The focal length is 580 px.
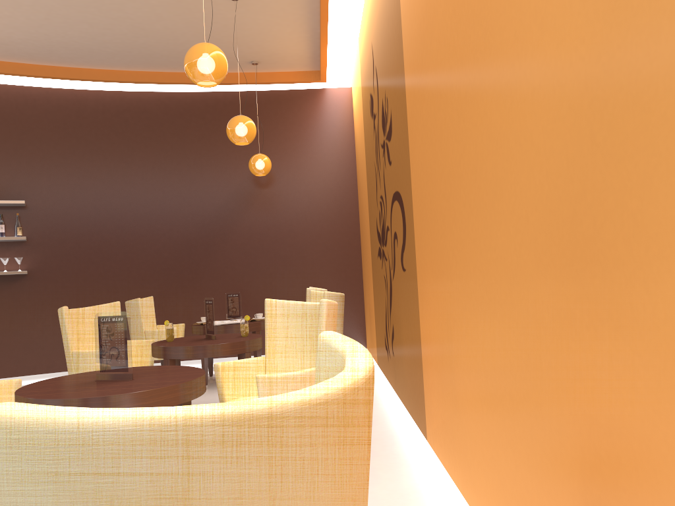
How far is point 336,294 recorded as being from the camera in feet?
15.2

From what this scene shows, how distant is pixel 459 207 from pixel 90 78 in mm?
6674

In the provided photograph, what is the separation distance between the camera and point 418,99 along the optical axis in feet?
10.5

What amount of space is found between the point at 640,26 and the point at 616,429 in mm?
784

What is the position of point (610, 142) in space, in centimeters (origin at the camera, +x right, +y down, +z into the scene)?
(54, -22, 116)

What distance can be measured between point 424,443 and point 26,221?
6017 mm

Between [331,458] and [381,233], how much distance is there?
187 inches

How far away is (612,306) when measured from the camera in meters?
1.19

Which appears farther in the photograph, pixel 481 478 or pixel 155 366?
pixel 155 366

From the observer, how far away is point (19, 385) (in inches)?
122

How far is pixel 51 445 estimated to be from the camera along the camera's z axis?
0.58 meters

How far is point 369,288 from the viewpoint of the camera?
7183mm

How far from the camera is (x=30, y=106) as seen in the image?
297 inches

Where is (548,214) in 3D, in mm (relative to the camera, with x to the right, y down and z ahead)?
(539, -99, 1496)

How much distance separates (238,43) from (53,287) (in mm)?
3885

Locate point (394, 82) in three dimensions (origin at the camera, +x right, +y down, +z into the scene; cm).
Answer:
(40, -119, 409)

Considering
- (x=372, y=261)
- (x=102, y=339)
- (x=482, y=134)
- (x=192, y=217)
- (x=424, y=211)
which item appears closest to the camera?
(x=482, y=134)

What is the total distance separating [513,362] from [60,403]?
6.05 ft

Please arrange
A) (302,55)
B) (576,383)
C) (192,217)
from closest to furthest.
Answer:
1. (576,383)
2. (302,55)
3. (192,217)

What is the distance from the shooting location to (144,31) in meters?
6.57

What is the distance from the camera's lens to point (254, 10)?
6.21m

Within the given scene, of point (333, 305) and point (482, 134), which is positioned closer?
point (482, 134)
